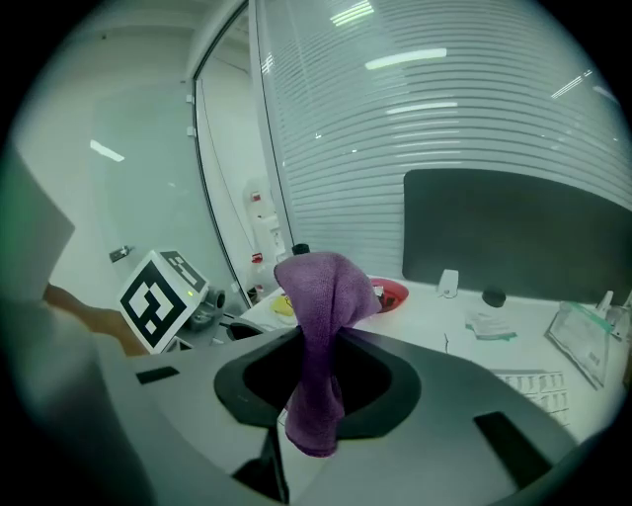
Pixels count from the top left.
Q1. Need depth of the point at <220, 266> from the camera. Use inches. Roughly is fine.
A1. 45 in

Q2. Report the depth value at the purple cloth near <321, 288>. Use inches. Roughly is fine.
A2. 4 in

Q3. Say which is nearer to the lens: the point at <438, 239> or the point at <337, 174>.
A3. The point at <438, 239>

